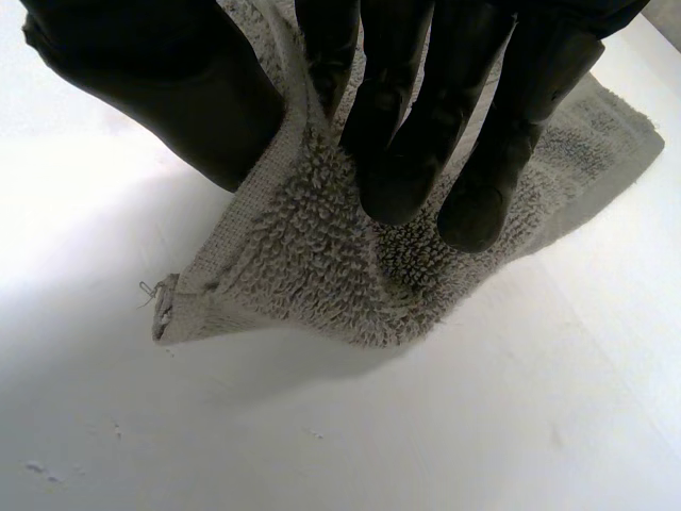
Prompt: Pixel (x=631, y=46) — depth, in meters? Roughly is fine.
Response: around 0.52 meters

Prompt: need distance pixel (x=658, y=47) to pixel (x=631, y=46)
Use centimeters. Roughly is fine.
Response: around 6 centimeters

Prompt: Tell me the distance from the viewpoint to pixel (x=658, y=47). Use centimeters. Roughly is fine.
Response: around 54 centimeters

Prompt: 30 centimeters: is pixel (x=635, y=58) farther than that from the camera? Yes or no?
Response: yes

